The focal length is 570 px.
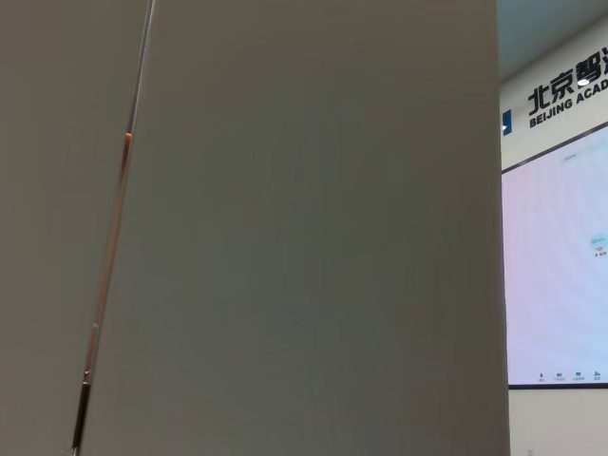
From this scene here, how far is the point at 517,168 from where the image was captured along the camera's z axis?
5.696 metres

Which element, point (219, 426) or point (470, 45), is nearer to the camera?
point (219, 426)

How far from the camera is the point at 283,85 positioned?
0.542 meters

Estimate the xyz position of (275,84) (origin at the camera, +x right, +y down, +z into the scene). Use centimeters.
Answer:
(-3.2, -13.6, 53.8)

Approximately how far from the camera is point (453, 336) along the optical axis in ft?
1.911

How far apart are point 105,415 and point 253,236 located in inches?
7.07

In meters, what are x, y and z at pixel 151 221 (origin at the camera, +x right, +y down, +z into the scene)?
(-0.126, -0.006, 0.457)

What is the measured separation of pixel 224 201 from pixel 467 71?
0.346 m

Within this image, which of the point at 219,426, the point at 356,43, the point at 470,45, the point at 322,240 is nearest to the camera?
the point at 219,426

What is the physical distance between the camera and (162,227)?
0.461 meters

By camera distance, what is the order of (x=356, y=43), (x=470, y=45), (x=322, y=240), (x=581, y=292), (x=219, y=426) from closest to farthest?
(x=219, y=426), (x=322, y=240), (x=356, y=43), (x=470, y=45), (x=581, y=292)

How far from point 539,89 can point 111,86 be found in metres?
5.883

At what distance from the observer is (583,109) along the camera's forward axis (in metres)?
5.234

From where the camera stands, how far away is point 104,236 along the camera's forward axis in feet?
1.438

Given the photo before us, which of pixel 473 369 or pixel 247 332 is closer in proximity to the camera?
pixel 247 332

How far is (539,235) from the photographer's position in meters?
5.312

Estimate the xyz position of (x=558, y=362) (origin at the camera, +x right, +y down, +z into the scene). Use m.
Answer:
(2.120, 1.141, 4.976)

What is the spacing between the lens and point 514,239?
18.146 feet

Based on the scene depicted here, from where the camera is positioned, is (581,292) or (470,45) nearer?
(470,45)

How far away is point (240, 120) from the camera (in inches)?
20.18

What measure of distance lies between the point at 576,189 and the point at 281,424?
17.148 feet

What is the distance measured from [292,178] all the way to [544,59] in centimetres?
589.2

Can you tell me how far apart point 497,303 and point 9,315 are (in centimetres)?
46.1
